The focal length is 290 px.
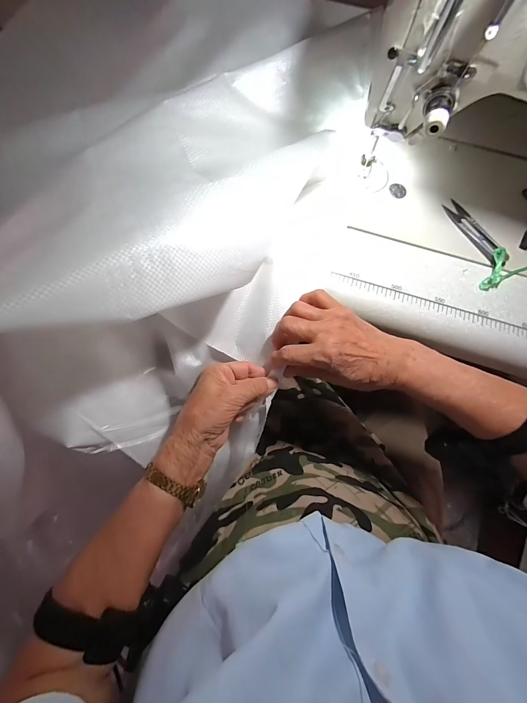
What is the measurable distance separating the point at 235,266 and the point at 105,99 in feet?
0.988

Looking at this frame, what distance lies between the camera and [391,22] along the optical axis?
0.734ft

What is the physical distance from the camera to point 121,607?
0.780 ft

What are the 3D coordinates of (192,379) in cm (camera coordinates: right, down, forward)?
(-7.7, 3.0, 31.8)

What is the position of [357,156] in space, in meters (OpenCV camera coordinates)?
(0.118, -0.246, 0.372)

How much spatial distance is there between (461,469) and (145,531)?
12.56 inches

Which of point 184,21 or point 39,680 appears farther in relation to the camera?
point 184,21

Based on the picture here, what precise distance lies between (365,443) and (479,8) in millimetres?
432

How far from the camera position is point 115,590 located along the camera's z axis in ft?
0.774

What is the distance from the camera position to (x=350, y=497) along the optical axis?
341 mm

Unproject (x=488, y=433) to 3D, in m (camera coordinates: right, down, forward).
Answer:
(0.205, 0.075, 0.269)

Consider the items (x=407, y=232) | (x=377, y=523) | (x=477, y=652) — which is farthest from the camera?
(x=407, y=232)

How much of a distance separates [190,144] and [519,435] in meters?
0.390

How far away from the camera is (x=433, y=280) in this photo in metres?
0.341

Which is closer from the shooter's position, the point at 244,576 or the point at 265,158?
the point at 244,576

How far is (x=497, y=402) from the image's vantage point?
262 millimetres

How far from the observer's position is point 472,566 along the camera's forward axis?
0.226 m

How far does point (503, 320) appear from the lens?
0.328m

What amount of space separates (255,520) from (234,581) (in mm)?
109

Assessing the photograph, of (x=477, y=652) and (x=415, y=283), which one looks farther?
(x=415, y=283)

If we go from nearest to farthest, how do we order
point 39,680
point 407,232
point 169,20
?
point 39,680 < point 407,232 < point 169,20

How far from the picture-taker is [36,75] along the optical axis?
1.248 feet

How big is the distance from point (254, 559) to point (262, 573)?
0.046ft
